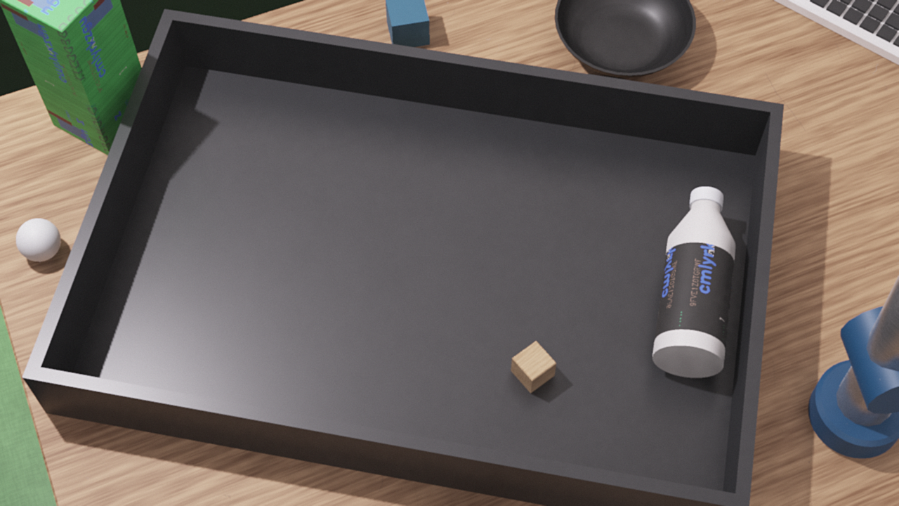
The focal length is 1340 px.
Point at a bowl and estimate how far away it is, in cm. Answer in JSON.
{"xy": [626, 34], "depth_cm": 138.3}
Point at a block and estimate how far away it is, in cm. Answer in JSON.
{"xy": [408, 22], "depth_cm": 134.7}
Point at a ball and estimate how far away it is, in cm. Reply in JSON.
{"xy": [38, 239], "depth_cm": 122.4}
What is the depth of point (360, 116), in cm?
133.3
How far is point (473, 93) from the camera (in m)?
1.311
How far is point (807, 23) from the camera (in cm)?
139.5
